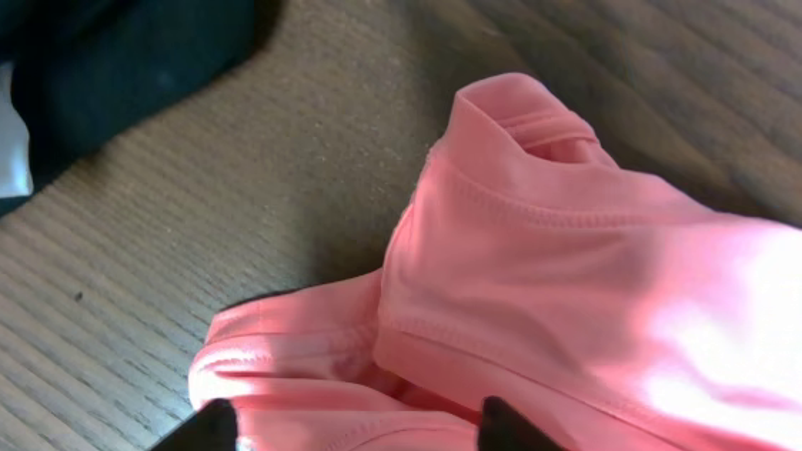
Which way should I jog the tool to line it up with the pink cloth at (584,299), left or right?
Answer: The pink cloth at (584,299)? right.
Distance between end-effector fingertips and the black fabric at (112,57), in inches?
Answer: roughly 4.3 in
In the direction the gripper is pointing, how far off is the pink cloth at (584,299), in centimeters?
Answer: 4.4 cm forward.
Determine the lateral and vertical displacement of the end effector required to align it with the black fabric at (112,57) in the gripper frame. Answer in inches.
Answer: Move the gripper 2.4 in left and 2.6 in up.
